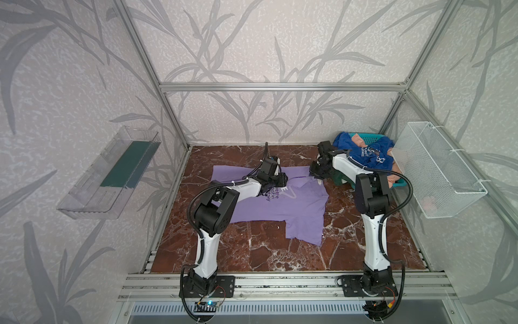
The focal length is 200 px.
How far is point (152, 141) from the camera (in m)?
0.75
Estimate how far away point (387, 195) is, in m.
0.62
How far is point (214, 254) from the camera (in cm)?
63.0
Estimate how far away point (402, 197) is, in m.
1.05
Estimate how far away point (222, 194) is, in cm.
59.1
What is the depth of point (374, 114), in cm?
112.9
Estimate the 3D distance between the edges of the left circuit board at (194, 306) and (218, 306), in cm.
9.1
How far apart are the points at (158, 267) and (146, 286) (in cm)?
6.7
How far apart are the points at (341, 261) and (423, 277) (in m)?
0.32
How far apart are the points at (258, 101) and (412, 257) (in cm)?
100.3
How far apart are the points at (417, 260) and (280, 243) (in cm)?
56.4
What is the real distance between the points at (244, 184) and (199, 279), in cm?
33.9
